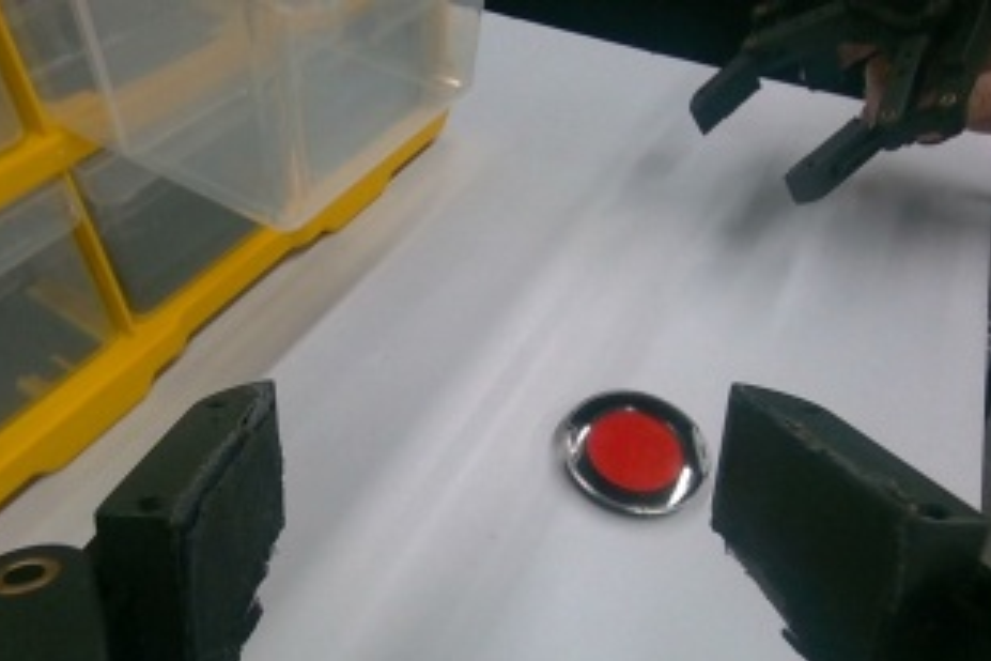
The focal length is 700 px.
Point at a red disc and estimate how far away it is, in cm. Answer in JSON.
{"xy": [636, 454], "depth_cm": 29.6}
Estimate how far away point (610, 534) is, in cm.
28.1
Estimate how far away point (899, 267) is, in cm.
39.4
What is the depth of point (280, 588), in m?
0.26
